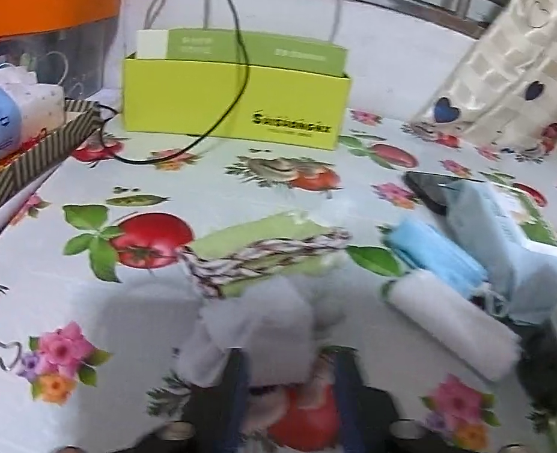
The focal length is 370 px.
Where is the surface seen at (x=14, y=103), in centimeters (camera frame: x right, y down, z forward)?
(-30.3, -15.2, 33.1)

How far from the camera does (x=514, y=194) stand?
297mm

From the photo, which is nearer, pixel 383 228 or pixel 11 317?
pixel 11 317

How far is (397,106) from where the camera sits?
0.599 metres

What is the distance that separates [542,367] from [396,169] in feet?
1.021

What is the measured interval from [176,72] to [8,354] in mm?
337

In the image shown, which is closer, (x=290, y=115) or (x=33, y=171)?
(x=33, y=171)

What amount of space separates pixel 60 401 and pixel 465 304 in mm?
267

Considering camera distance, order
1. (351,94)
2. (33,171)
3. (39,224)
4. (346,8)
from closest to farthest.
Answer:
(39,224)
(33,171)
(346,8)
(351,94)

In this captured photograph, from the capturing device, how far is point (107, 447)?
146 mm

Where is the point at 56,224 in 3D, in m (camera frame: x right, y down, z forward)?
(-0.186, -0.006, 0.272)

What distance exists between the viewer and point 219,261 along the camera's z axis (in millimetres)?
212

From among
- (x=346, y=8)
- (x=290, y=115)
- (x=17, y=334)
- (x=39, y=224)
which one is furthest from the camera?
(x=346, y=8)

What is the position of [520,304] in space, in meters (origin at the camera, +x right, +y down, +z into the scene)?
(0.177, 0.052, 0.224)

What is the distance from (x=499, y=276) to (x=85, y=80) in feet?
2.074

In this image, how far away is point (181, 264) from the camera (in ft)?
0.849

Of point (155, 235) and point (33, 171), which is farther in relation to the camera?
point (33, 171)

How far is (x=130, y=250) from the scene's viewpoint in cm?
26.3

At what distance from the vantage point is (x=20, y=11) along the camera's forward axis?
1.115ft

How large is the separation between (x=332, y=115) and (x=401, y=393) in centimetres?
33.3

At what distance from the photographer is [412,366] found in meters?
0.214

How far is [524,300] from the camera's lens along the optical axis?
224 mm

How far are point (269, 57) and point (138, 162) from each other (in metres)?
0.184
